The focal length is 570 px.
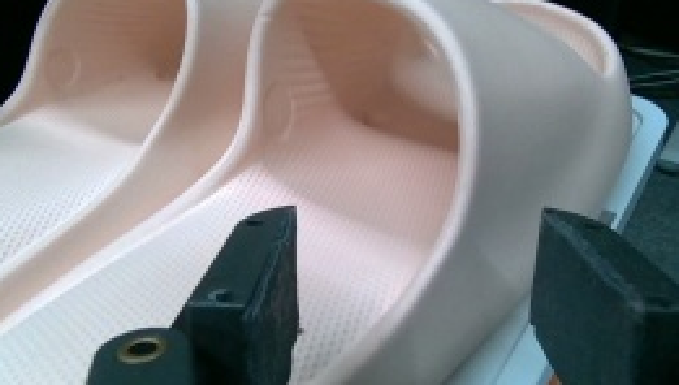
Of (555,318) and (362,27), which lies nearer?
(555,318)

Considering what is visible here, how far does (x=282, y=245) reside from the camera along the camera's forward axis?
8.7cm

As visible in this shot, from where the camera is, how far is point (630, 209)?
19.0 centimetres

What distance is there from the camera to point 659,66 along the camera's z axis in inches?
76.86

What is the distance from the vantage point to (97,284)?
5.62 inches

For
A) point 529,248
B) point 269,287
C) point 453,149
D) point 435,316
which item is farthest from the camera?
point 453,149

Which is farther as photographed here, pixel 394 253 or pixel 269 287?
pixel 394 253

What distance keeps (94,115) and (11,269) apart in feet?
0.294

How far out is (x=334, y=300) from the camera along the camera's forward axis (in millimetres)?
131

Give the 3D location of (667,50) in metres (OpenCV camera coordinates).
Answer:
(1.172, -0.507, 1.978)

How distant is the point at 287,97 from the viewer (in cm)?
18.2

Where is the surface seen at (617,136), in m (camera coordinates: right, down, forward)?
(0.091, -0.018, 0.182)

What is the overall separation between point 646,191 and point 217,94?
1538mm

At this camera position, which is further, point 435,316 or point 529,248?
point 529,248

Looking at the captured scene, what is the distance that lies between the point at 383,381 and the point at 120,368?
0.227 feet

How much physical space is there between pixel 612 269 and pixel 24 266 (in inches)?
5.86

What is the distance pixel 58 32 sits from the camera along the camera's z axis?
0.729 feet

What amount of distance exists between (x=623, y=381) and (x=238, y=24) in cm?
16.2

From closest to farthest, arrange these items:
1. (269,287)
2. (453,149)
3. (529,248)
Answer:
(269,287) → (529,248) → (453,149)

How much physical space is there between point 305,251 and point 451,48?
0.205 ft

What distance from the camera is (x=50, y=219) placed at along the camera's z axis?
0.170 m

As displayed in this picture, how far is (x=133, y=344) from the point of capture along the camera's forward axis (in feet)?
0.220

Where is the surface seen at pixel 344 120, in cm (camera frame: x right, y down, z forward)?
(0.2, -2.6, 20.8)
